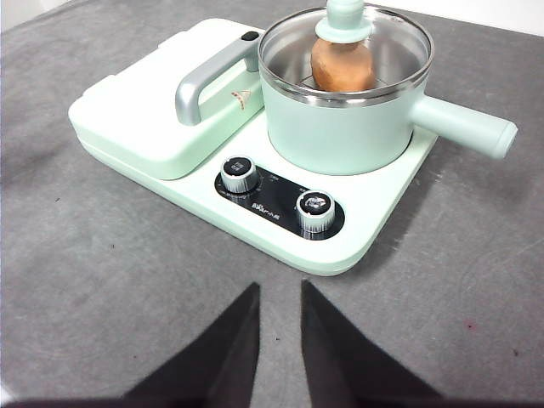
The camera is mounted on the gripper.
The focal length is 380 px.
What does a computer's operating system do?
It manages the computer's hardware and lets other programs run on it.
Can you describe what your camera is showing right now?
I see a pale green two-part electric cooker on a dark grey surface, with a lidded griddle on one side, a pot holding a brownish-orange, potato-like item on the other, and two dark gripper fingers at the bottom of the view.
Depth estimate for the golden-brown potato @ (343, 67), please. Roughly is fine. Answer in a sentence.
I'd say 349 mm.
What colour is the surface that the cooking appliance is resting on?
Dark grey.
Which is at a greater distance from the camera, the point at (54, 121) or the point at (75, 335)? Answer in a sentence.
The farther one is the point at (54, 121).
